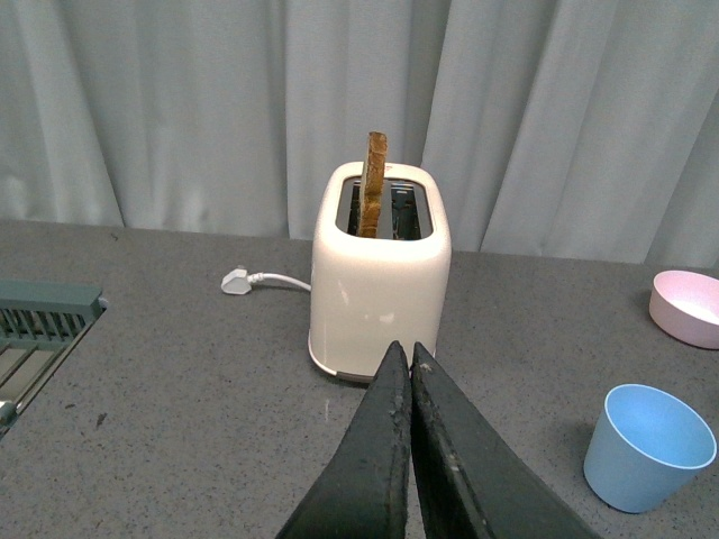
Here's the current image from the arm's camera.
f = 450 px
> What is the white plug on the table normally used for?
Connecting to mains power
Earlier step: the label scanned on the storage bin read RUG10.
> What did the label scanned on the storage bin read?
RUG10
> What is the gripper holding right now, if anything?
Nothing
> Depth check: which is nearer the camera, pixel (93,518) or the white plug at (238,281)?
Pixel (93,518)
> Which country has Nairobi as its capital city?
Kenya
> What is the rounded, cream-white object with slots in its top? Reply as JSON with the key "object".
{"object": "toaster"}
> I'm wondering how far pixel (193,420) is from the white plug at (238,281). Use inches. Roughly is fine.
8 inches
